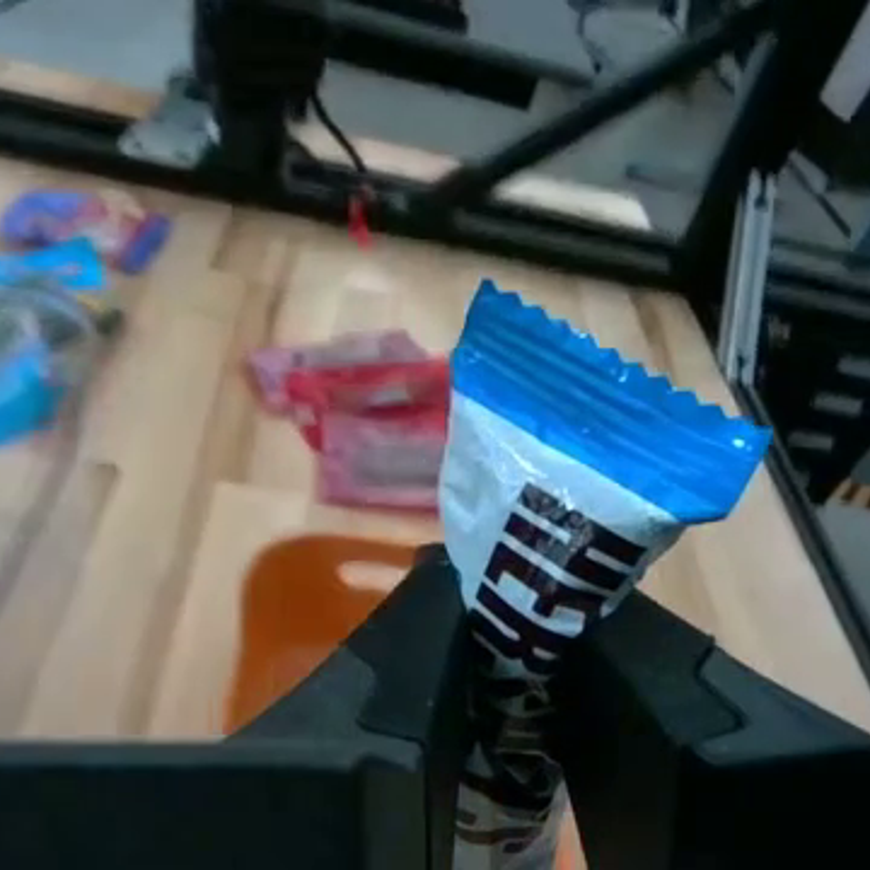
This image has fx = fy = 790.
Query: Please report the left/right offset of the red packet at (358, 349) from the gripper.
1. 0.056 m right 2. 0.056 m left
Result: 2
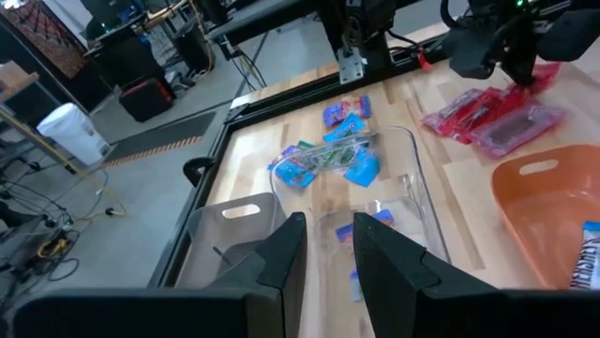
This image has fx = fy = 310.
Query: Please report the left/right offset of the orange tray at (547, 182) from the gripper.
1. 0.241 m left 2. 0.241 m right
Result: 2
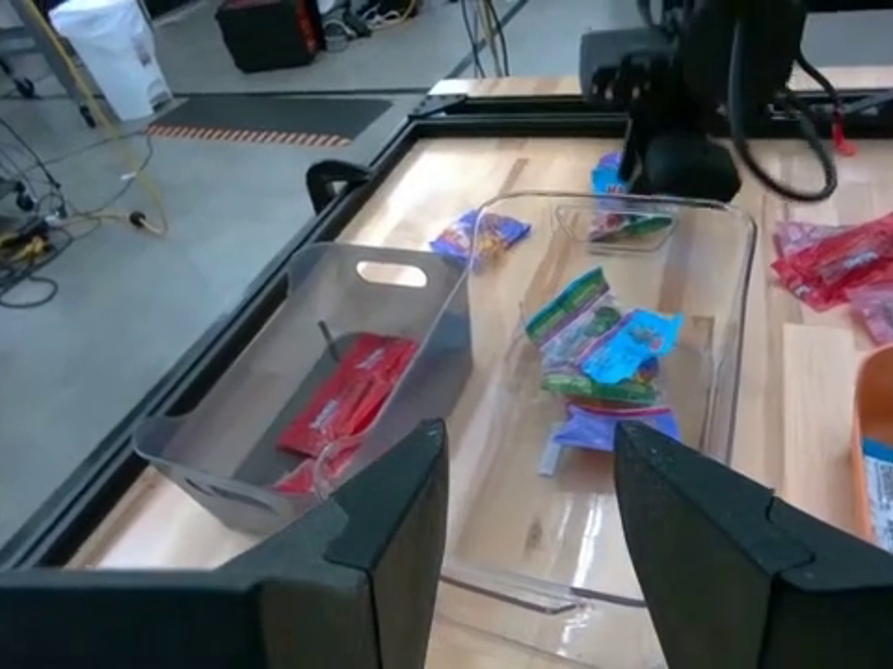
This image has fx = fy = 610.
Query: Please report the left/right offset of the red packet at (884, 249) from the gripper.
1. 0.289 m right 2. 0.289 m left
Result: 1
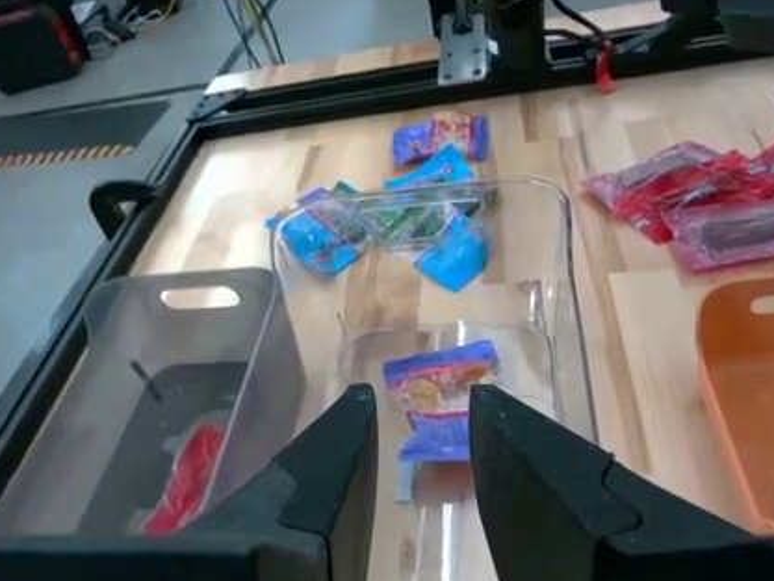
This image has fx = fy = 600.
Query: Please report the left/right offset of the red candy packet at (728, 234) from the gripper.
1. 0.235 m left 2. 0.235 m right
Result: 2
